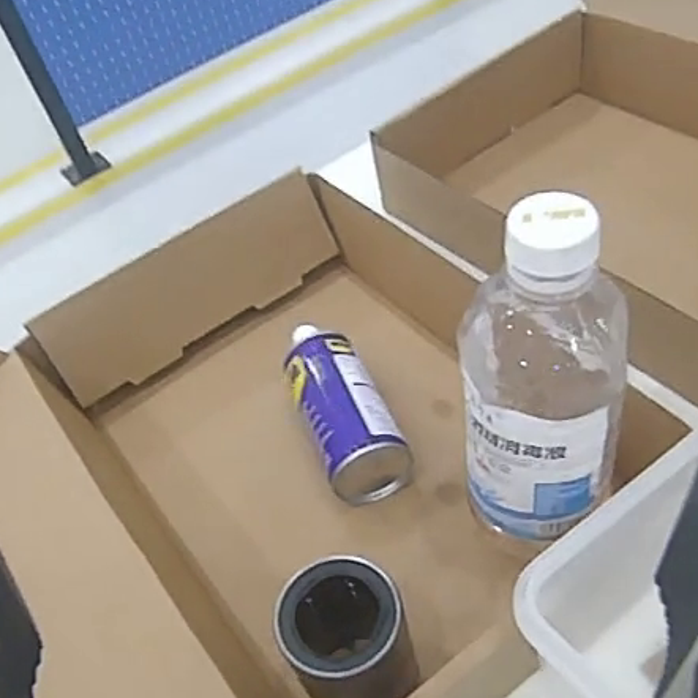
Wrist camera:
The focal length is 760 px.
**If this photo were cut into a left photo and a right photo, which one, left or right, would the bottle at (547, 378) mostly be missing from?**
Left.

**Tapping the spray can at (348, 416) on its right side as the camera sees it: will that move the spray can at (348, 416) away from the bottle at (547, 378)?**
Yes.

